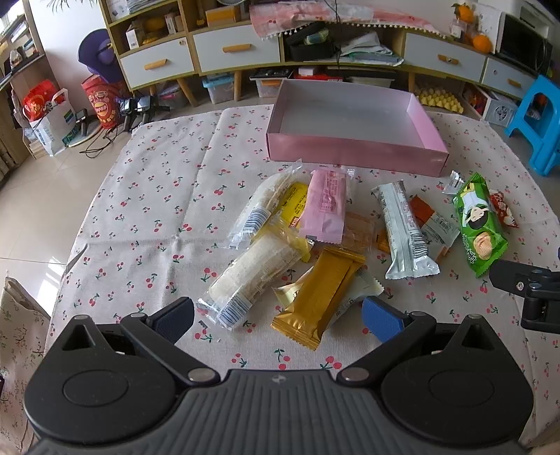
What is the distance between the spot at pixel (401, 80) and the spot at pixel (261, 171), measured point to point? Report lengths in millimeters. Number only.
1216

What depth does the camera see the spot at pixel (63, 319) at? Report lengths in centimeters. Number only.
24

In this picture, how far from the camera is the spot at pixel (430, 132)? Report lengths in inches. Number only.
13

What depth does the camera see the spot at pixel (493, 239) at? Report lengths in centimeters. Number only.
21

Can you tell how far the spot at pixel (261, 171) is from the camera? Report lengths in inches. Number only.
13

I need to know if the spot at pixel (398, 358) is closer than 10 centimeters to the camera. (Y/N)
Y.

